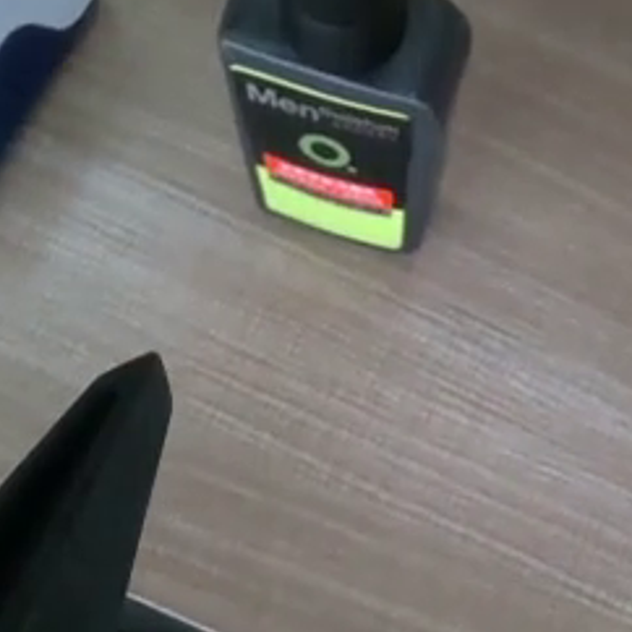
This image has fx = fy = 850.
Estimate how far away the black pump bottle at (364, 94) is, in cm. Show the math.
Actual size ~ 6.5 cm
Endpoints: (219, 61), (451, 114)
Size in the image = sqrt((451 - 219)**2 + (114 - 61)**2) = 238 px
Distance from the camera = focal length * actual size / size in the image = 850 * 6.5 / 238 = 23.2 cm
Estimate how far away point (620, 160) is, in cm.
33.7
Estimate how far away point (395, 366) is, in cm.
31.4
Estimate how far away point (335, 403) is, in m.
0.310
